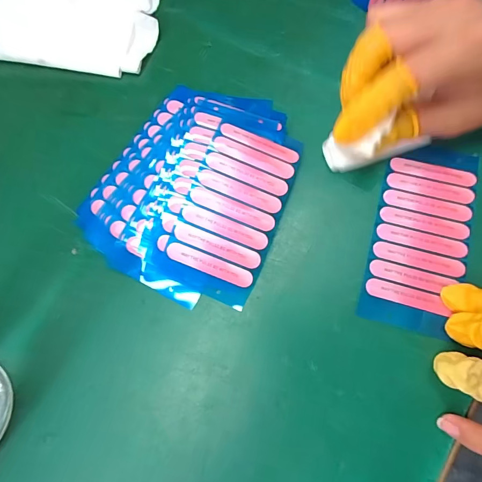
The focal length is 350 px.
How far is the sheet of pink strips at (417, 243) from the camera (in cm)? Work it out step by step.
Endpoints: (442, 148), (404, 329)
True span: about 11.1 cm
Span in the image = sqrt((442 - 404)^2 + (329 - 148)^2) = 185 px
Distance from the camera = focal length * true span / span in the image = 350 * 11.1 / 185 = 21.0 cm
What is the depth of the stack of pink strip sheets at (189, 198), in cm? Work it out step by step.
Endpoints: (265, 99), (167, 297)
True span: about 14.0 cm
Span in the image = sqrt((265 - 167)^2 + (297 - 99)^2) = 221 px
Distance from the camera = focal length * true span / span in the image = 350 * 14.0 / 221 = 22.2 cm
